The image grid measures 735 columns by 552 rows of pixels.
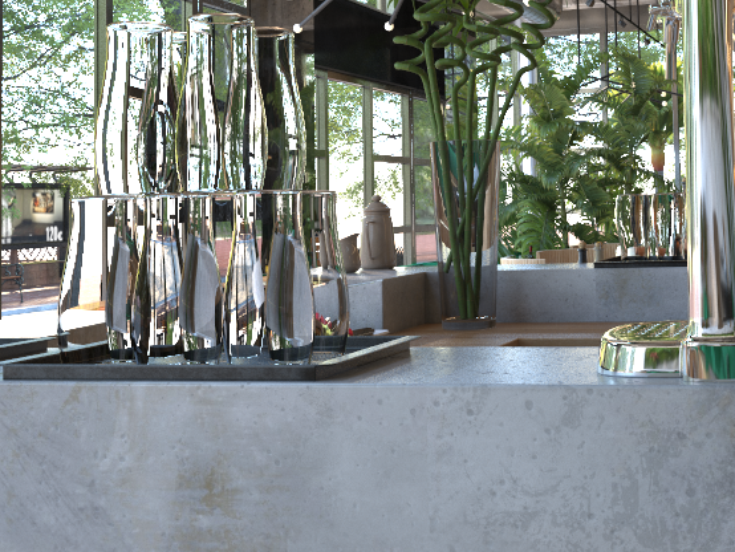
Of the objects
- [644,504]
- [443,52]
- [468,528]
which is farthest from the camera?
[443,52]

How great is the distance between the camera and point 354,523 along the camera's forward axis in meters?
1.30

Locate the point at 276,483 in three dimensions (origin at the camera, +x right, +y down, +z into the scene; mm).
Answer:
(-92, 219, 1339)

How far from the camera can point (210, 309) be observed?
57.0 inches

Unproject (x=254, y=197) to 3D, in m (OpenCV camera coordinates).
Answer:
(-0.13, -0.09, 1.38)

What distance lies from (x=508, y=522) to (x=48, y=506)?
0.54 metres

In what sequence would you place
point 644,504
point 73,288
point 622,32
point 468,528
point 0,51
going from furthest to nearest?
point 622,32 → point 0,51 → point 73,288 → point 468,528 → point 644,504

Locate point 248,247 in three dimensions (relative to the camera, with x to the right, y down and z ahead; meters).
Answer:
(-0.13, -0.03, 1.38)

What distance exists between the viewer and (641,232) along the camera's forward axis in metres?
3.33

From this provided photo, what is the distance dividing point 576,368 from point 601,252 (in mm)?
2546

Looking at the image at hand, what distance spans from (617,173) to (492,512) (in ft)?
37.7

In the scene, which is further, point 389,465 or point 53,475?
point 53,475

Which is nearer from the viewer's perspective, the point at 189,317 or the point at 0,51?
the point at 189,317

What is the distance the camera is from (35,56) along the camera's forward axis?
7063 millimetres

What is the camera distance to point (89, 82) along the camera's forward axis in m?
7.51

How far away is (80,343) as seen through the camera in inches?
58.6

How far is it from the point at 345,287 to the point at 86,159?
6.26 meters

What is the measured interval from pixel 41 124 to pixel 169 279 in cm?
599

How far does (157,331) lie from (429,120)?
10.8m

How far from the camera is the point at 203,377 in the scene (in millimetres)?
1384

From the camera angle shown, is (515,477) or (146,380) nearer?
(515,477)

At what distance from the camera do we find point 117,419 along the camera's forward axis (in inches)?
55.7

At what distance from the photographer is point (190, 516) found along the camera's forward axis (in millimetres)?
1383
